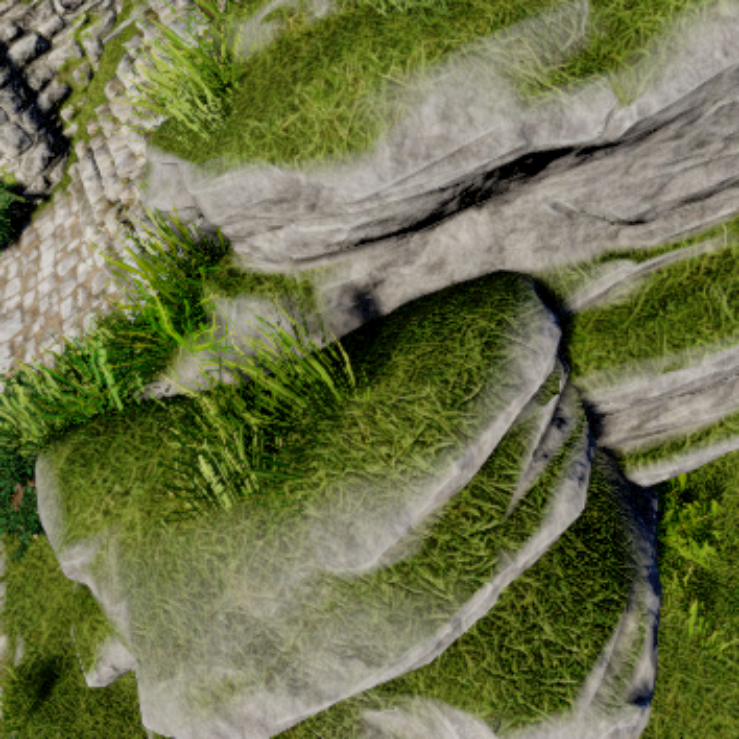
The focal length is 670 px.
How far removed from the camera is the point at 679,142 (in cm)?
380

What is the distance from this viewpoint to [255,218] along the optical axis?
13.1ft

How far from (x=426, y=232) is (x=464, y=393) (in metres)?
1.14

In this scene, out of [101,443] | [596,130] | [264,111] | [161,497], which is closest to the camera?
[596,130]

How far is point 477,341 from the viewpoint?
381 cm

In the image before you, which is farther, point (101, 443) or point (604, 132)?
point (101, 443)

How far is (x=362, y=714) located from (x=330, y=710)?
182 mm

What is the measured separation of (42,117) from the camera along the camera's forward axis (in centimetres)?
976

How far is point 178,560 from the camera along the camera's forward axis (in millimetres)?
3697

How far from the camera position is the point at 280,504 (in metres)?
3.56

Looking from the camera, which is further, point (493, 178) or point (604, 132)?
point (493, 178)

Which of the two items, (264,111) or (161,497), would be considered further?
(161,497)

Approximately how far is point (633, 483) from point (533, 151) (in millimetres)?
2416

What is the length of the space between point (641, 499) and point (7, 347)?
7.67m

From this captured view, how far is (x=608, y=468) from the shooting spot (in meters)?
4.65

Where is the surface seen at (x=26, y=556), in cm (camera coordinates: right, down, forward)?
(-356, 191, 669)

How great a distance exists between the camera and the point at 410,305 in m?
4.41

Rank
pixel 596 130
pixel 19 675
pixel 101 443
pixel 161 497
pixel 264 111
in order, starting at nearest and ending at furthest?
1. pixel 596 130
2. pixel 264 111
3. pixel 161 497
4. pixel 101 443
5. pixel 19 675

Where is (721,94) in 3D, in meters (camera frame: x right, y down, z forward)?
(1.75, -1.41, 3.53)

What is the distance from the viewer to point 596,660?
12.5 ft

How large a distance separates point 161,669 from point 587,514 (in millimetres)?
2626

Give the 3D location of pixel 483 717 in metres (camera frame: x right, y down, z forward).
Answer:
(0.55, 1.76, 3.74)

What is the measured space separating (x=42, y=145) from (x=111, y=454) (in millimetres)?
7700
